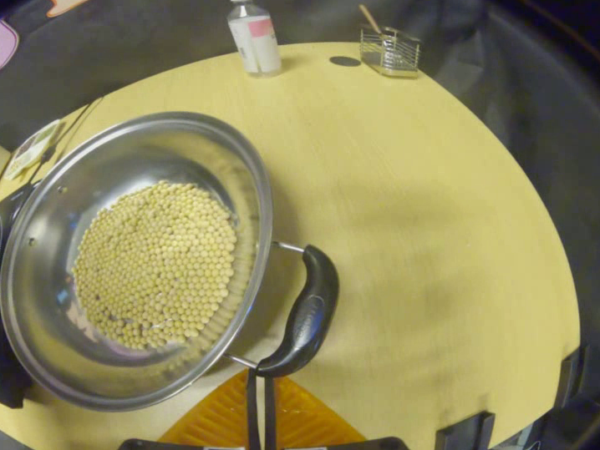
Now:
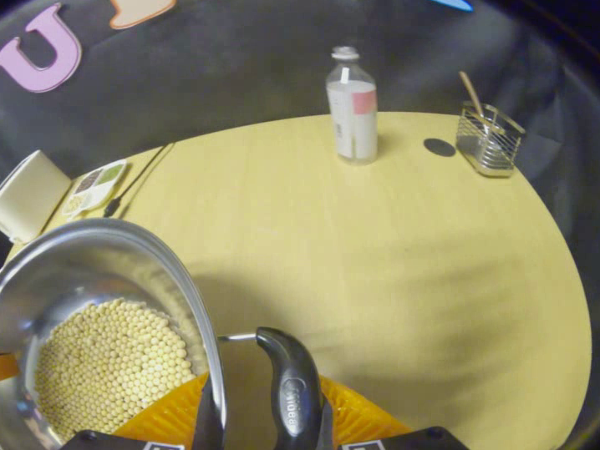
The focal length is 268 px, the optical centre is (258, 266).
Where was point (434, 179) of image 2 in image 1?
[341, 82]
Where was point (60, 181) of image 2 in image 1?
[0, 154]
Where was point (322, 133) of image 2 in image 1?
[233, 64]
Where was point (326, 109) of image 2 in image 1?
[232, 43]
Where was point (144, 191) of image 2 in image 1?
[77, 137]
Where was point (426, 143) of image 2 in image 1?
[332, 59]
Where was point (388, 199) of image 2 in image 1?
[293, 99]
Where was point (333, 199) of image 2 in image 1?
[242, 105]
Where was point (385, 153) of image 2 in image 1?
[291, 67]
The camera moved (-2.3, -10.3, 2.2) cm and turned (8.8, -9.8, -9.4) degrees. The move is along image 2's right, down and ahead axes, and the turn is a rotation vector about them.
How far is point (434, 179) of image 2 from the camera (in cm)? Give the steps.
Match in image 1: (341, 82)
Lens distortion: too large to triangulate
Depth by eye ≈ 28.9 cm
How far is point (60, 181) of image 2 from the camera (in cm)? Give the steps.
Match in image 1: (0, 154)
Lens distortion: too large to triangulate
Depth by eye ≈ 53.2 cm
